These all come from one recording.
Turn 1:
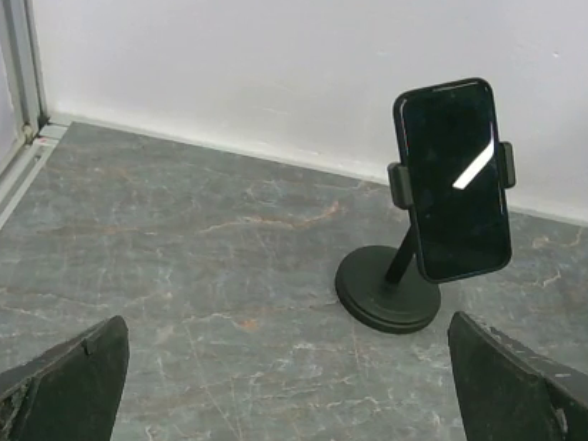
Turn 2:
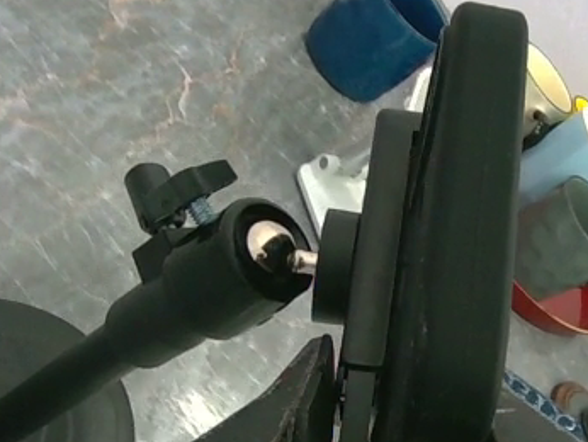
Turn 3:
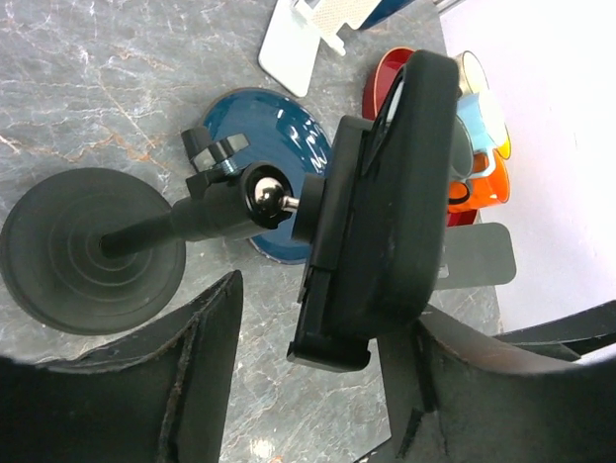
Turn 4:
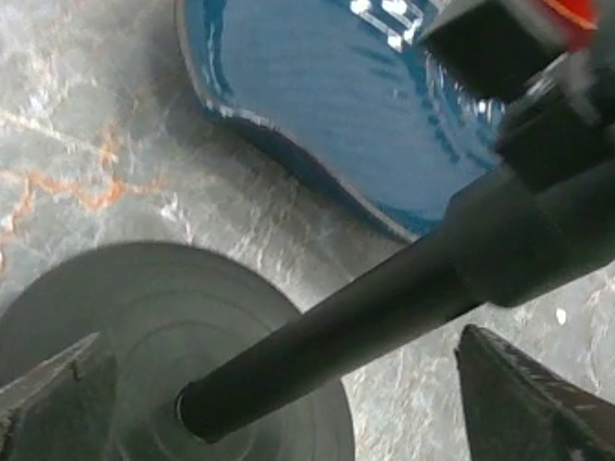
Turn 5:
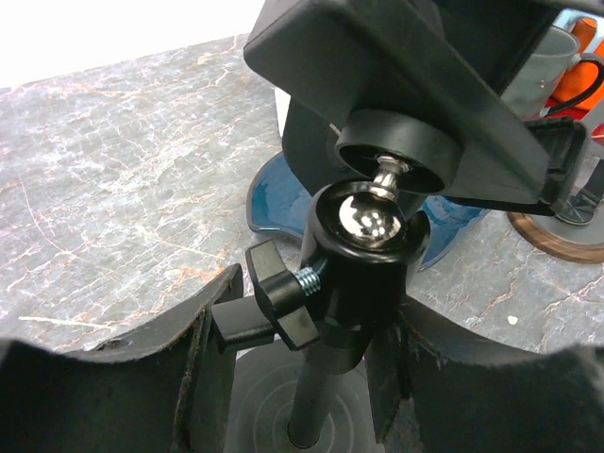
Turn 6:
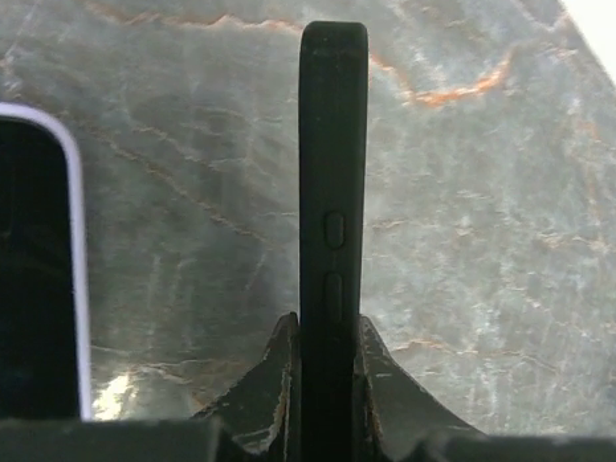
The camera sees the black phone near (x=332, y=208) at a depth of 9.3 centimetres.
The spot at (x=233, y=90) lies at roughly 18.4 centimetres from the camera.
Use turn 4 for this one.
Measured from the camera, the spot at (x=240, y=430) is 19.1 centimetres away.
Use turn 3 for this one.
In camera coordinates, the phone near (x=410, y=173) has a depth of 8.2 centimetres.
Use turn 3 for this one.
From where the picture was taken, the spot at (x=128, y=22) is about 31.1 centimetres away.
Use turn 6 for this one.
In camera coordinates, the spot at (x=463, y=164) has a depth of 25.6 centimetres.
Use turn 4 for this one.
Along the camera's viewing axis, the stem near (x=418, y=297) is 12.6 centimetres out.
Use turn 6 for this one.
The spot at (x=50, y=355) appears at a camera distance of 14.5 centimetres.
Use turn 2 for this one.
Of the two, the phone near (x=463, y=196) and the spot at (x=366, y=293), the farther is the spot at (x=366, y=293).
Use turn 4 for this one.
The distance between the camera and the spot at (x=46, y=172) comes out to 22.0 centimetres.
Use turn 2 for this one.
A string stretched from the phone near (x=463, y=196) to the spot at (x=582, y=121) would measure 54.7 centimetres.
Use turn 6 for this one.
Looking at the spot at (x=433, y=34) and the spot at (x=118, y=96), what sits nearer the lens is the spot at (x=118, y=96).
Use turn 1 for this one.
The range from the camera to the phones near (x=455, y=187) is 43.0 centimetres.
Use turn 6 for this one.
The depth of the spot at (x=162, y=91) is 17.0 centimetres.
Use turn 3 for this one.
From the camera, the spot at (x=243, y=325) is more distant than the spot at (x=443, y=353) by 25.6 centimetres.
